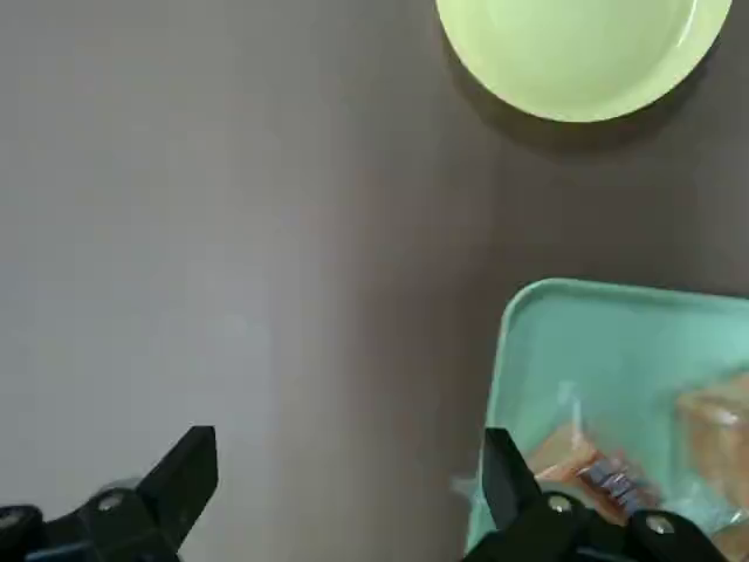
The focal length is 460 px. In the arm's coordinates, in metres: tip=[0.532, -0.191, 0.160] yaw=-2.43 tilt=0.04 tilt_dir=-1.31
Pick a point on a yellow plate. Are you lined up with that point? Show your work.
Yellow plate: at (586, 54)
Spot straight below the gripper: (364, 339)
Gap right in the image ~ 0.148 m
Gap up in the image ~ 0.191 m
Image right, in the arm's axes = (cos(yaw), sin(yaw)) = (cos(-2.43), sin(-2.43)) = (-0.757, -0.653)
Image up, in the arm's axes = (-sin(yaw), cos(yaw)) = (0.653, -0.757)
Move = gap right * image right + gap up * image up = 0.148 * (-0.757, -0.653) + 0.191 * (0.653, -0.757) = (0.013, -0.241) m
Goal = tip + move = (0.532, -0.191) + (0.013, -0.241) = (0.545, -0.432) m
Length of the move = sqrt(0.013**2 + (-0.241)**2) = 0.241 m
Lined up (within 0.02 m)? 0.241 >= 0.02, so no
